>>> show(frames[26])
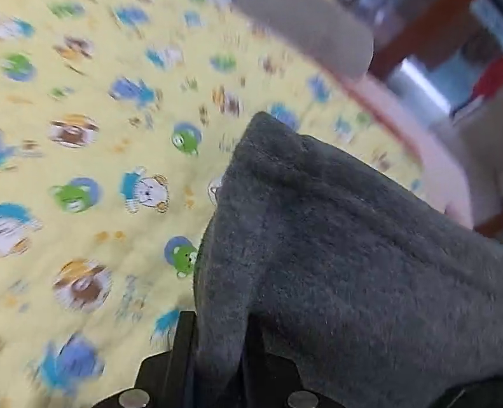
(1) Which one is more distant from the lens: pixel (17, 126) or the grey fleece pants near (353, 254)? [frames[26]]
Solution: Pixel (17, 126) is farther.
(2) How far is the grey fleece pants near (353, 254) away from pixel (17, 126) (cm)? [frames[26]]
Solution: Straight line: 21.1 centimeters.
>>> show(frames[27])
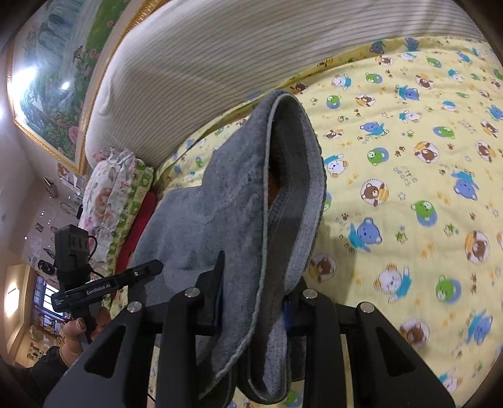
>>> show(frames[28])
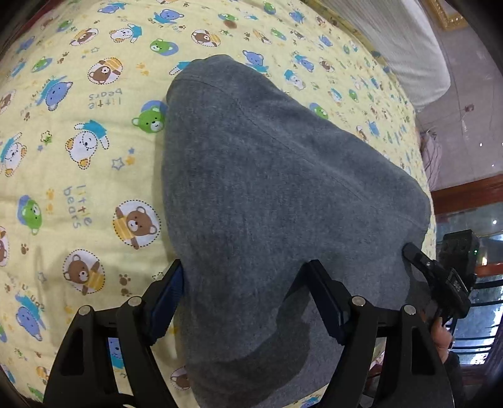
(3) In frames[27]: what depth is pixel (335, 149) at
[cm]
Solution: 23.9 centimeters.
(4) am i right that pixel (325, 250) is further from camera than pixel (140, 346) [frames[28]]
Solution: yep
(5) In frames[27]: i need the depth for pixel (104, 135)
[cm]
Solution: I'd say 46.3 centimeters.
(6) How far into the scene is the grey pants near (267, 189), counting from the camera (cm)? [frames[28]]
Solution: Roughly 11.1 centimeters from the viewpoint.
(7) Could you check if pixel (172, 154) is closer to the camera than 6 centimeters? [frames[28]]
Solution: nope
